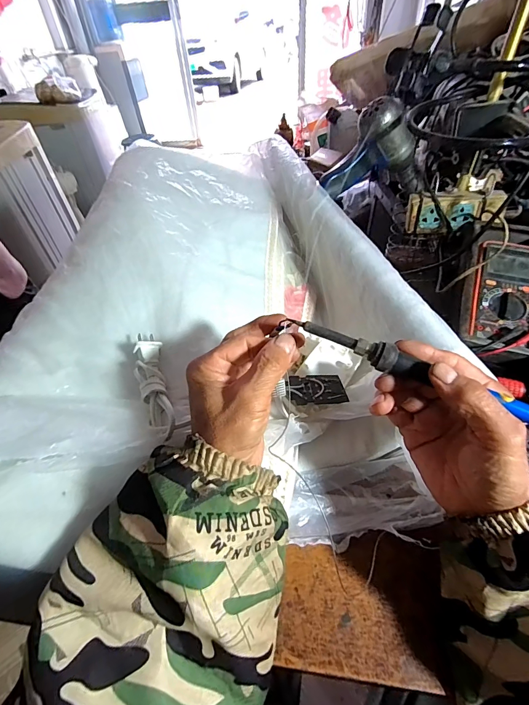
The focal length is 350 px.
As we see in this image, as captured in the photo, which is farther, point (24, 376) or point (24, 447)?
point (24, 376)

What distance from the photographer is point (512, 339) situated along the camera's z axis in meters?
0.443

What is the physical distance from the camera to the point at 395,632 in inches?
11.43

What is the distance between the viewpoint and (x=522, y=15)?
1.358ft

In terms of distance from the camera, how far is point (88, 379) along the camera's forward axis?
35.3cm

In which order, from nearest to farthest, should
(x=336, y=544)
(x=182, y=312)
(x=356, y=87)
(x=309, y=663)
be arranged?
(x=309, y=663)
(x=336, y=544)
(x=182, y=312)
(x=356, y=87)

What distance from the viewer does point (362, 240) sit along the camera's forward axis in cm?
44.3

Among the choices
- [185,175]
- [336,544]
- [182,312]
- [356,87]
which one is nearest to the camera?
[336,544]

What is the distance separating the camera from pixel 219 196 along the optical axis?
52.4 cm

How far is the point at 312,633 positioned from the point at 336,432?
17.3 cm

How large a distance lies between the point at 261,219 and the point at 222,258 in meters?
0.107

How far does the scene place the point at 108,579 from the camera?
239 millimetres

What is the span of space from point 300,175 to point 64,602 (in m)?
0.568

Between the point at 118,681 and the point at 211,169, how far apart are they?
24.11 inches

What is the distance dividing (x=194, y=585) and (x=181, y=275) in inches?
12.39

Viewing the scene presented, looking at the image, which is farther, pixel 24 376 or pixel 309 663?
pixel 24 376

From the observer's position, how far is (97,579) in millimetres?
240

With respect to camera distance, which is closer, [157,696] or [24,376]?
[157,696]

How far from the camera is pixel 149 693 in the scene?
224 mm

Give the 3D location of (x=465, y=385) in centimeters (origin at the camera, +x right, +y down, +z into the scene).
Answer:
(13.3, 2.2, 23.4)

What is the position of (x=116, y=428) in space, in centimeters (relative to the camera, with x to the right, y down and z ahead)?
(-13.1, 6.7, 31.3)

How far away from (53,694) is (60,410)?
0.625ft

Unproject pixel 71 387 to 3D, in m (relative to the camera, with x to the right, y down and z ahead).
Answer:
(-0.188, 0.034, 0.344)
